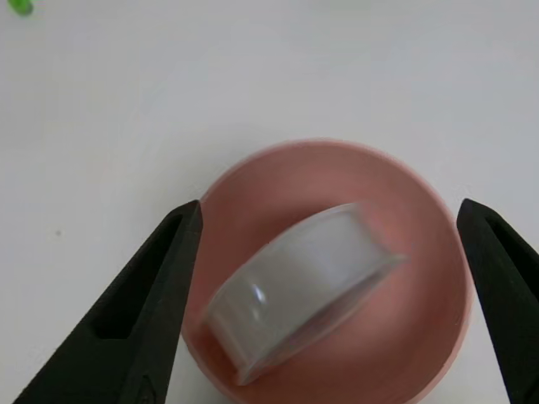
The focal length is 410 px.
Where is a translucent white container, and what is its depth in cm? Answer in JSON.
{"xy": [296, 285], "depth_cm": 18.3}
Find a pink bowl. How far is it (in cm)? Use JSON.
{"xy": [423, 330], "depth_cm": 23.8}
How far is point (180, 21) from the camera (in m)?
0.364
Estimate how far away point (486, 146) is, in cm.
32.3
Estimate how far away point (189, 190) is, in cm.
30.6
